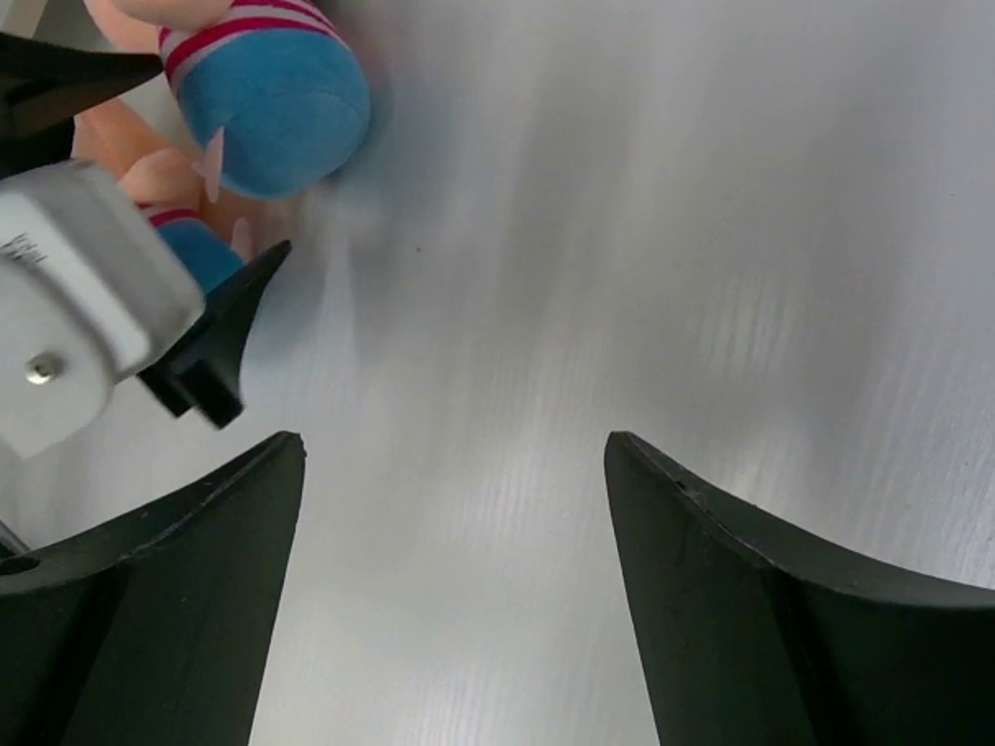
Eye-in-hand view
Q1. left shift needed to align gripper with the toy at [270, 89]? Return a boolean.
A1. True

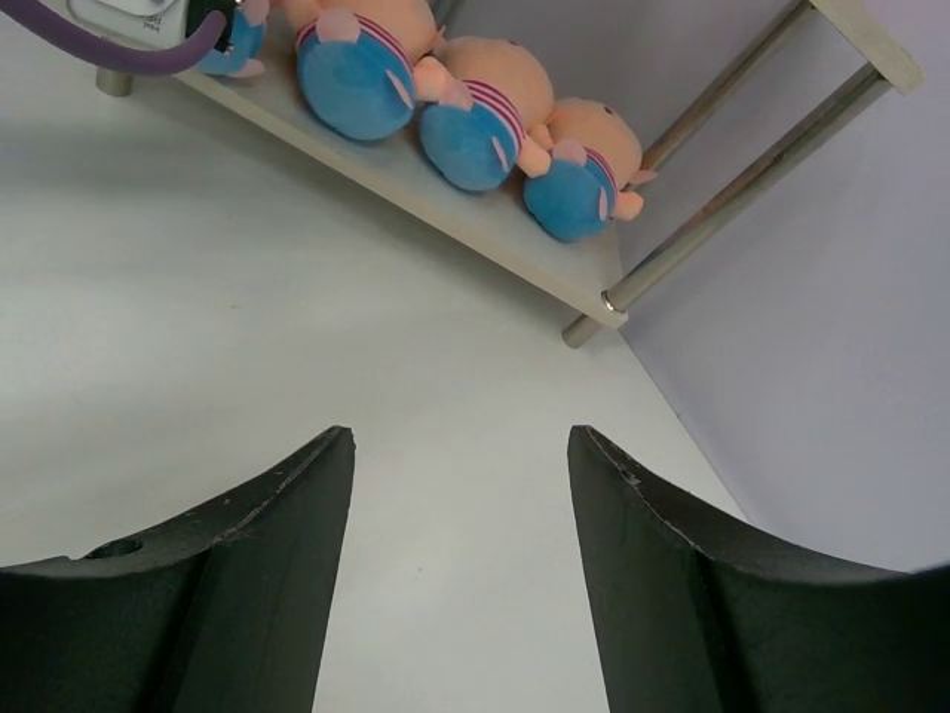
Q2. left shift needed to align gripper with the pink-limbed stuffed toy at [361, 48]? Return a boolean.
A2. True

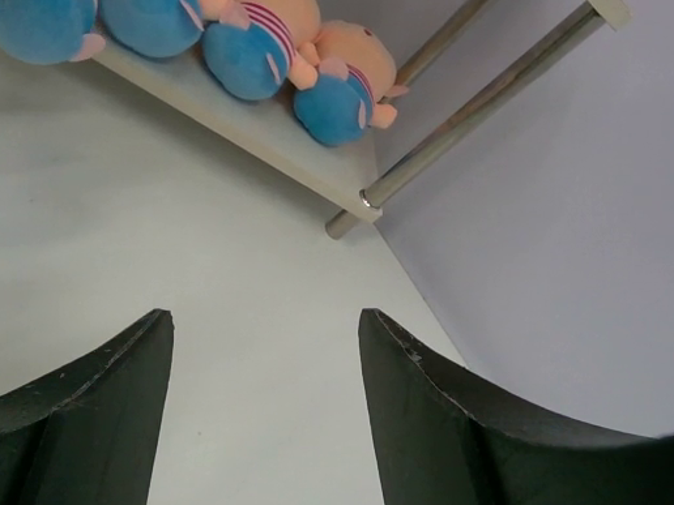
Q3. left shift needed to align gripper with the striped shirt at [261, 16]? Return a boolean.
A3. True

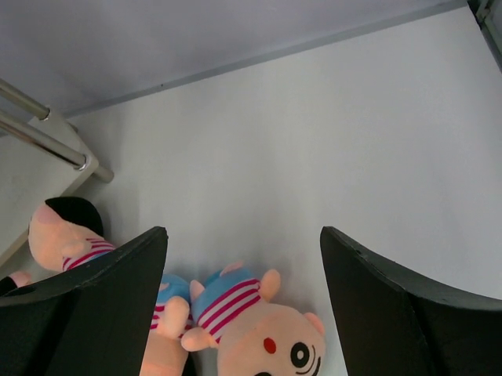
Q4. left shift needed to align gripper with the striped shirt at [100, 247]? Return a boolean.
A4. True

